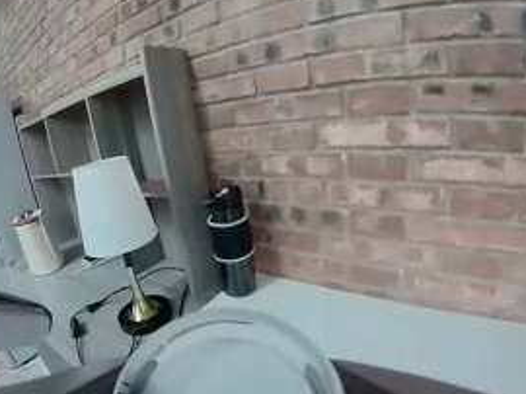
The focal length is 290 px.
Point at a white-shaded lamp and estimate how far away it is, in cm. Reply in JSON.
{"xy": [115, 221], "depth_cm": 53.7}
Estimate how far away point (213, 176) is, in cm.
73.2
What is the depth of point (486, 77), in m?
0.335
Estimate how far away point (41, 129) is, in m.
1.065
